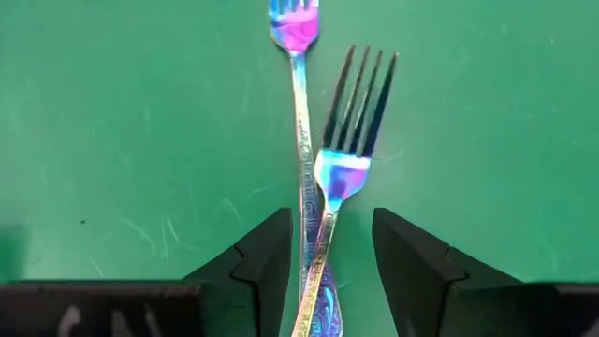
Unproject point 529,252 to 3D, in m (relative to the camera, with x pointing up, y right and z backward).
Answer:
(-0.039, 0.107, -0.142)

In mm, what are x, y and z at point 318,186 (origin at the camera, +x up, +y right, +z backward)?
(-8, 8, -140)

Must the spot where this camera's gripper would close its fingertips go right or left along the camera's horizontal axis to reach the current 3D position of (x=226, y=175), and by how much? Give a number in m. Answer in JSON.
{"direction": "left", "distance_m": 0.049}

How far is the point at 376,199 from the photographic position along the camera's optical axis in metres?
0.148

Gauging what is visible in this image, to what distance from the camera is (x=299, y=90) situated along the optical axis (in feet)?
0.480

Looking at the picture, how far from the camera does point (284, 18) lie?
14.7 centimetres

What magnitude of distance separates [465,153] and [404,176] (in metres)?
0.032

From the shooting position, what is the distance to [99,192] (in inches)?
6.06

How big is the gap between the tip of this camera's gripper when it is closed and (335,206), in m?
0.028

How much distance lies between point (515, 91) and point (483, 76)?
0.056 feet

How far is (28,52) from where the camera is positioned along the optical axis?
0.163 metres

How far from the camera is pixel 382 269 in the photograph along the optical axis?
3.70 inches

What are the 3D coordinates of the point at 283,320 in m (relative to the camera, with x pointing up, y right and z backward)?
(-0.071, -0.009, -0.142)

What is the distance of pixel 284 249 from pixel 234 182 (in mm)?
73

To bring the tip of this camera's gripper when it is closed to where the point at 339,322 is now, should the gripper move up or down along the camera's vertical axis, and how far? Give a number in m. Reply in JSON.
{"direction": "down", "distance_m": 0.050}

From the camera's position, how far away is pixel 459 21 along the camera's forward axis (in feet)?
0.508

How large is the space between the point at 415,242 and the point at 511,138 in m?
0.109

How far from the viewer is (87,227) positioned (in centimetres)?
15.3

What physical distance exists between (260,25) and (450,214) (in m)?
0.136

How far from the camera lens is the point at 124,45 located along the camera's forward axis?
161 millimetres

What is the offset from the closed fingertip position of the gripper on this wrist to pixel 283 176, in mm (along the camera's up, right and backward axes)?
(15, -20, -43)

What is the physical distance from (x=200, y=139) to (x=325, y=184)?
0.226ft
